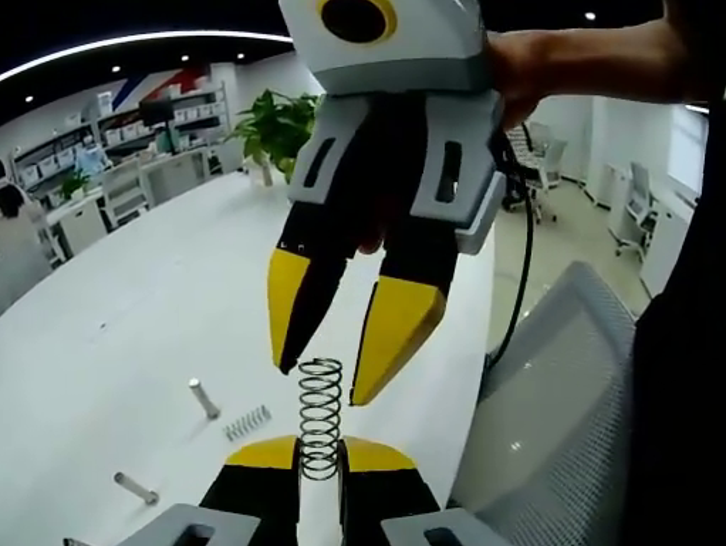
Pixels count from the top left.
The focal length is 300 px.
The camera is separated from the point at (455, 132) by 0.102 meters.
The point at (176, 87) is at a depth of 4.175 meters.
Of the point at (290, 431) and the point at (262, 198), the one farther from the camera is the point at (262, 198).
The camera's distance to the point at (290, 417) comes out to 0.273 meters.
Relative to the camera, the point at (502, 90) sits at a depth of 0.123 meters.
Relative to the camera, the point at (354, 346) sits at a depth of 0.358 meters.
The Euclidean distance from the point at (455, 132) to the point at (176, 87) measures 6.481 meters.
